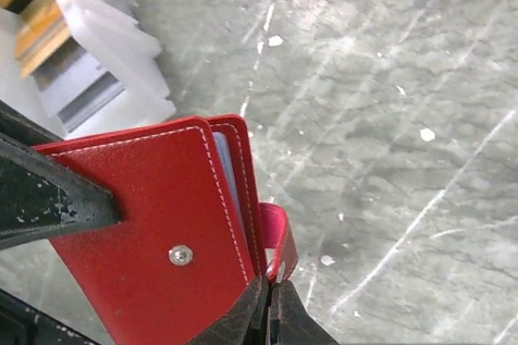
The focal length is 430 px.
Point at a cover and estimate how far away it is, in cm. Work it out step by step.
Location: (152, 273)
Opposite edges: (68, 266), (255, 181)
Apparent span = sqrt((255 - 68)^2 + (266 - 181)^2) = 205 px
True span: about 7.9 cm
Distance = focal length * true span / apparent span = 430 * 7.9 / 205 = 16.6 cm
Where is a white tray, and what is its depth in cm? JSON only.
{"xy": [109, 60], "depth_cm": 24.0}
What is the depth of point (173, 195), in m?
0.151
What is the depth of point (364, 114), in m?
0.254
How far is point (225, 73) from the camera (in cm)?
28.4
